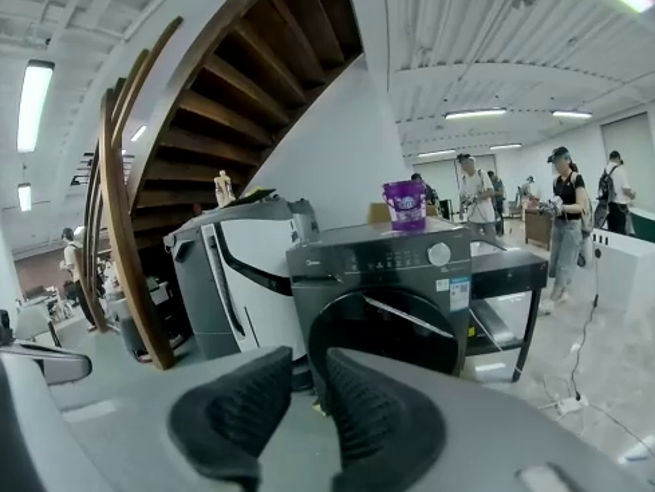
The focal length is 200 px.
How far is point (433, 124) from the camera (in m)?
3.363
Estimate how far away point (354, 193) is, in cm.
203.6
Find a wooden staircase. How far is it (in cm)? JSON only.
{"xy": [156, 174], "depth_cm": 121.4}
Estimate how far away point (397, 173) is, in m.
2.099
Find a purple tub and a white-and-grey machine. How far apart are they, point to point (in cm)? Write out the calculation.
Purple tub: at (403, 204), depth ≈ 70.0 cm
White-and-grey machine: at (224, 275), depth ≈ 92.4 cm
Gap across the image ≈ 81.0 cm
Depth gap = 92.4 − 70.0 = 22.4 cm
Straight-line distance = √(gap across the image² + depth gap²) = √(81.0² + 22.4²) = 84.0 cm
